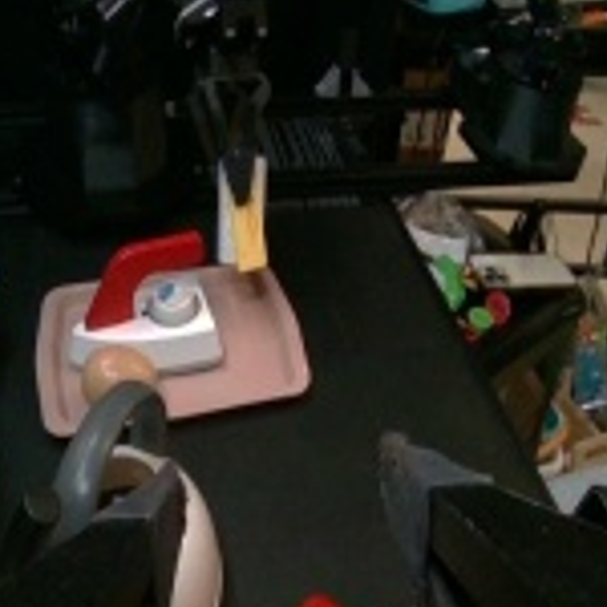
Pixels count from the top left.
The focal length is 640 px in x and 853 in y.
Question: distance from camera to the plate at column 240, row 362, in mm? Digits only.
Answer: 542

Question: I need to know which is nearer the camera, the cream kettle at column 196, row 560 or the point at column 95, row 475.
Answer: point at column 95, row 475

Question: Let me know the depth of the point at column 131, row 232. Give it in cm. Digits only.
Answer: 66.1

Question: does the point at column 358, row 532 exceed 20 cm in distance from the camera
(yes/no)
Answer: yes

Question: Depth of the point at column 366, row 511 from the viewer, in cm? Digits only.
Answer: 45.7

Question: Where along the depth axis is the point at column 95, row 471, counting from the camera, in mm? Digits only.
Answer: 285

